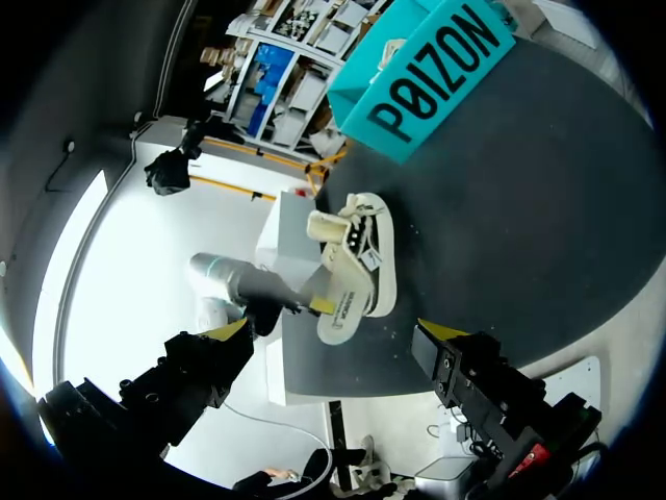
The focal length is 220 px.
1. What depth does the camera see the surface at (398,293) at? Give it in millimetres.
366 mm
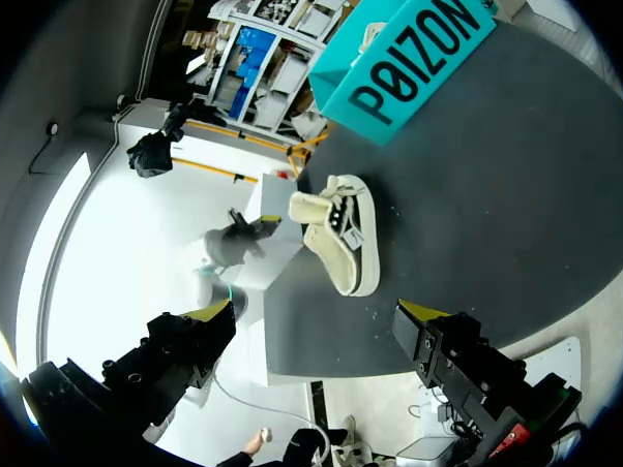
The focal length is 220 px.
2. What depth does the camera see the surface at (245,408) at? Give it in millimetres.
1228 mm
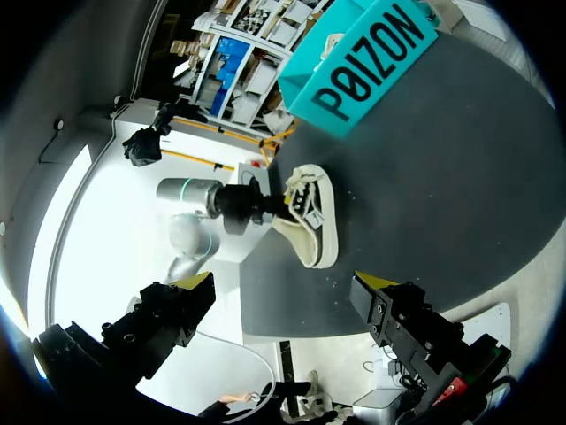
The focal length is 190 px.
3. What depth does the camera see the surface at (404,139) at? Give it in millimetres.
265 mm
